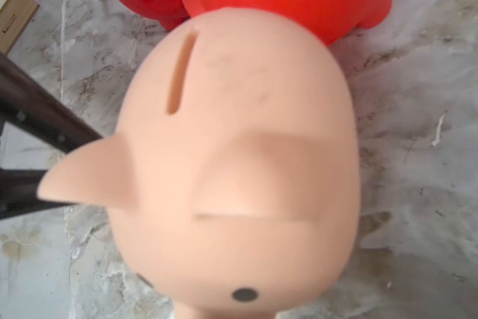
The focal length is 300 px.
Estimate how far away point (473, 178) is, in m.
0.137
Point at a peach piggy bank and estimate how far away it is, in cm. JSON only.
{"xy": [222, 175], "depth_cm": 7.2}
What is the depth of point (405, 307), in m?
0.132
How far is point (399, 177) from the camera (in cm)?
15.0
